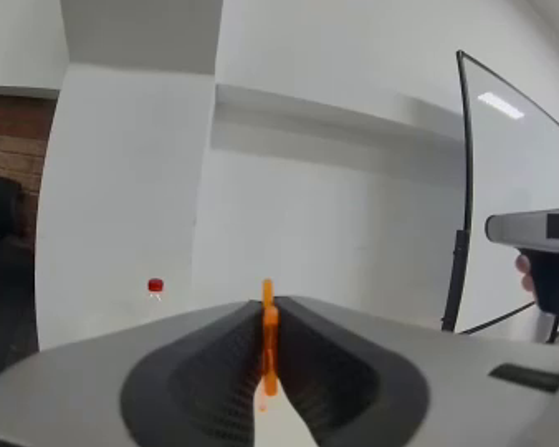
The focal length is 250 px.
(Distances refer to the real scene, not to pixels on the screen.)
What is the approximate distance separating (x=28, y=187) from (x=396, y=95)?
1214 millimetres

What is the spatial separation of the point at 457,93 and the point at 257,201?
0.913 m

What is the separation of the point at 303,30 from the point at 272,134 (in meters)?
0.334

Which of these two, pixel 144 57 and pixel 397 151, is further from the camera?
pixel 397 151

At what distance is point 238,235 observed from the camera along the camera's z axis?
2.449 ft

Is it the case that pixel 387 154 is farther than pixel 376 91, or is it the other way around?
pixel 387 154

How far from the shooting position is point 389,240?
0.926 metres

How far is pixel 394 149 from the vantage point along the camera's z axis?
0.908 meters

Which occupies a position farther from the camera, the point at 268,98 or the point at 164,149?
the point at 268,98

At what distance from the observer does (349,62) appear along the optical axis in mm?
653

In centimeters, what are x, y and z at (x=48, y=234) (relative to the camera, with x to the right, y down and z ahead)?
(-51.8, 4.6, 43.4)

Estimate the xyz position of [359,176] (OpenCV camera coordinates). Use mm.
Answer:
(287, -161, 862)

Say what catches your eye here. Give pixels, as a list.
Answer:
- stick (267, 345)

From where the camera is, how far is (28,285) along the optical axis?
1.815 ft

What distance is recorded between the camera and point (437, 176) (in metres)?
0.995

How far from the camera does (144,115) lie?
475 millimetres

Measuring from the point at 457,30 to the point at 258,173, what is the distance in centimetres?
115.8

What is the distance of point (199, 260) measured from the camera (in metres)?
0.716
